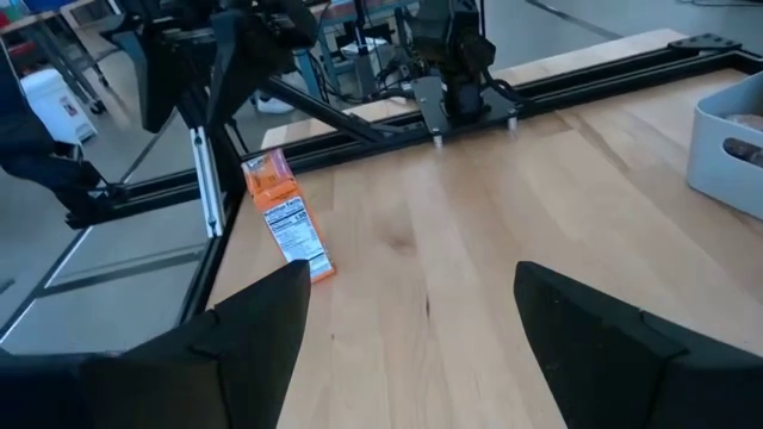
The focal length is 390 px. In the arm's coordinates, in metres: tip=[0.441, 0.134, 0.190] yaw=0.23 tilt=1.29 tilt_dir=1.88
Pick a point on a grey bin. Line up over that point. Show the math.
Grey bin: at (724, 176)
Where the gripper would land: below the image
Gap right in the image ~ 0.261 m
Gap up in the image ~ 0.219 m
Image right, in the arm's axes = (cos(yaw), sin(yaw)) = (cos(0.23), sin(0.23)) = (0.974, 0.228)
Image up, in the arm's axes = (-sin(yaw), cos(yaw)) = (-0.228, 0.974)
Move = gap right * image right + gap up * image up = 0.261 * (0.974, 0.228) + 0.219 * (-0.228, 0.974) = (0.204, 0.273) m
Target = tip + move = (0.441, 0.134) + (0.204, 0.273) = (0.645, 0.407) m
Length of the move = sqrt(0.204**2 + 0.273**2) = 0.341 m
Already lined up (within 0.02 m)? 0.341 >= 0.02, so no
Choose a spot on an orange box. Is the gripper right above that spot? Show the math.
Orange box: at (271, 182)
Where the gripper would land: below the image
Gap right in the image ~ -0.126 m
Gap up in the image ~ 0.201 m
Image right, in the arm's axes = (cos(yaw), sin(yaw)) = (cos(0.23), sin(0.23)) = (0.974, 0.228)
Image up, in the arm's axes = (-sin(yaw), cos(yaw)) = (-0.228, 0.974)
Move = gap right * image right + gap up * image up = -0.126 * (0.974, 0.228) + 0.201 * (-0.228, 0.974) = (-0.169, 0.167) m
Target = tip + move = (0.441, 0.134) + (-0.169, 0.167) = (0.272, 0.301) m
Length of the move = sqrt((-0.169)**2 + 0.167**2) = 0.238 m
Lined up (within 0.02 m)? 0.238 >= 0.02, so no
